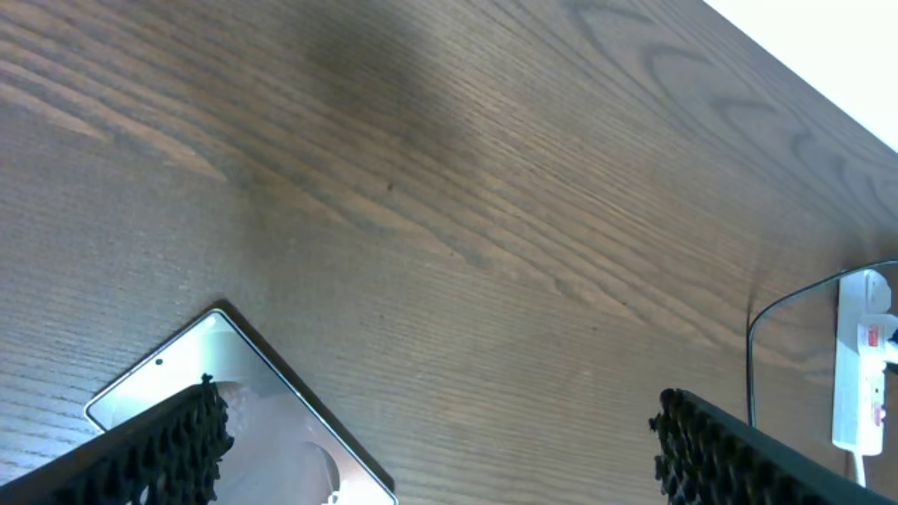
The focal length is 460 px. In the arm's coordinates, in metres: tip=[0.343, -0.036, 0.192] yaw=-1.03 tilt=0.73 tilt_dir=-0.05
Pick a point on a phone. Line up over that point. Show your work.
Phone: at (184, 372)
Going straight down, the gripper lands at: (299, 347)
Error right in the picture: about -0.059 m
Error up in the picture: about -0.011 m
Picture right, in the arm's axes = (cos(yaw), sin(yaw)) = (cos(-1.03), sin(-1.03)) = (0.515, -0.857)
Picture up, in the arm's axes = (-sin(yaw), cos(yaw)) = (0.857, 0.515)
Move = error right * picture right + error up * picture up = -0.059 * (0.515, -0.857) + (-0.011) * (0.857, 0.515) = (-0.040, 0.045) m
Goal = tip + move = (0.343, -0.036) + (-0.040, 0.045) = (0.303, 0.009) m
Distance to move = sqrt((-0.040)^2 + 0.045^2) = 0.060 m
Lined up before the move (within 0.02 m)? 0.060 >= 0.02, so no
